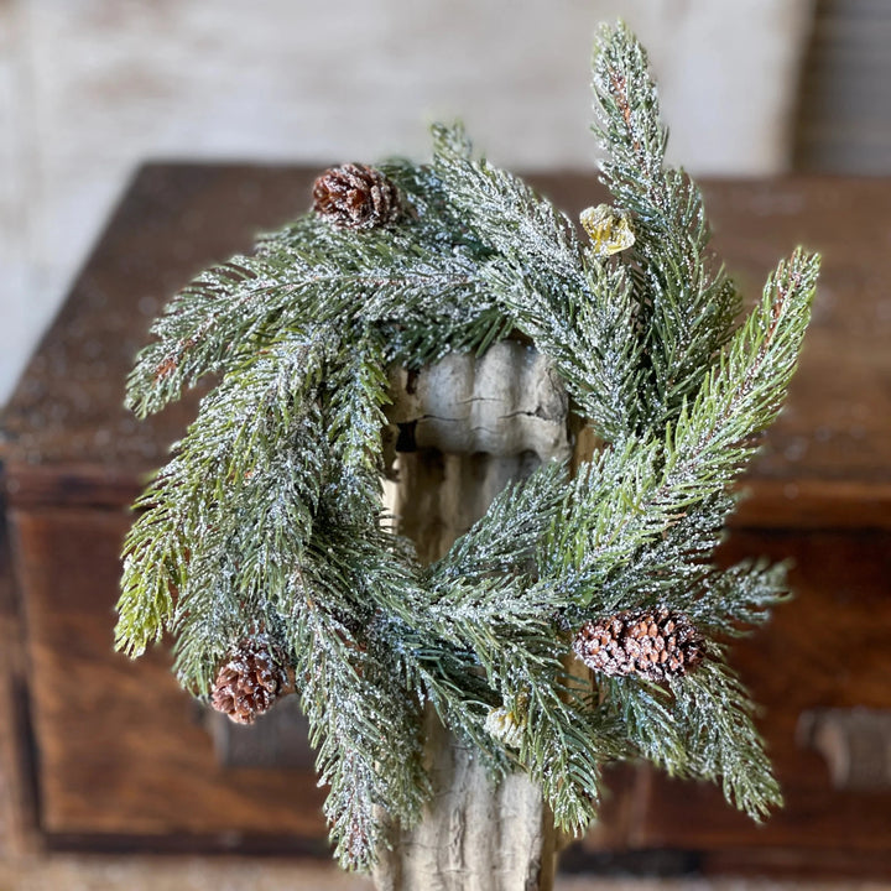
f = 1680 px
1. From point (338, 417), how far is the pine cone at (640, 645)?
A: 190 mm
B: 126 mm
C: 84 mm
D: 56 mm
B
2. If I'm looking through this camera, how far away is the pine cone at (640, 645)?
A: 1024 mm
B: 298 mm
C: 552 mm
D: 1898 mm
C
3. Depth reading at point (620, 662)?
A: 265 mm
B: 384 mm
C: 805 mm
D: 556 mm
D
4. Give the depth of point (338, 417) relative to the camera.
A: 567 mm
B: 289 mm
A
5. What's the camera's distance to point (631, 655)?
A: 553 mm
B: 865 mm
A
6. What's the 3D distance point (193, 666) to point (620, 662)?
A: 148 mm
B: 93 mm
A
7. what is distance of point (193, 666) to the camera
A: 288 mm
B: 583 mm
B
